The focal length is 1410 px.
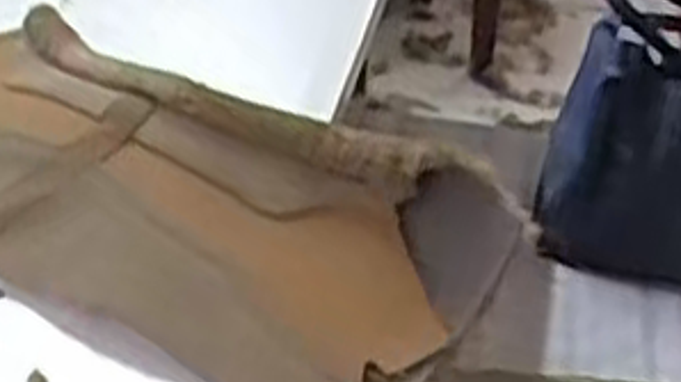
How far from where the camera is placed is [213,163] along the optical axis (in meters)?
0.585

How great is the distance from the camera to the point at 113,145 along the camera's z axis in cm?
59.9

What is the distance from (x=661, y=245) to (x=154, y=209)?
0.622m

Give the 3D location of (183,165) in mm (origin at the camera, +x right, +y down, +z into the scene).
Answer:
(-64, -10, 589)

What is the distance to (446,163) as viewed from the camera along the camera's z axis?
56.7 cm

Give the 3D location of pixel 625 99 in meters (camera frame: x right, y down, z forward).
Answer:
(0.222, -0.072, 1.089)

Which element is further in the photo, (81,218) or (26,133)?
(26,133)

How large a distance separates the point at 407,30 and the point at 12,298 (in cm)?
184.0

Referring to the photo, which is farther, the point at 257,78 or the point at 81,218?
the point at 257,78

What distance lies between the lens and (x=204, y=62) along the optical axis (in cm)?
87.6

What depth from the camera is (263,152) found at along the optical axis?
585 millimetres

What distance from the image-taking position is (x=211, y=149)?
589 mm

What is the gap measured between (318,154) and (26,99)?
0.503ft

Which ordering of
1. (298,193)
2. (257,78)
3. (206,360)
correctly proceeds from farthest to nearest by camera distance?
(257,78) > (298,193) > (206,360)

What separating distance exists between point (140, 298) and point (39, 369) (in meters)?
0.046

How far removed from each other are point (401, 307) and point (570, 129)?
0.591 meters

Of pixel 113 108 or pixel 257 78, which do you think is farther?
pixel 257 78

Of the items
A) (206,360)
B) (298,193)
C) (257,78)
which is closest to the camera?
(206,360)

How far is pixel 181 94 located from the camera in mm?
611

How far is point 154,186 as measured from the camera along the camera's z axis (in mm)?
581

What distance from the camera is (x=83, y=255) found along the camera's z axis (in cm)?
55.5

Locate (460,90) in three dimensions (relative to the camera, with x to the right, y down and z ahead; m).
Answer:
(0.192, -0.161, 2.258)
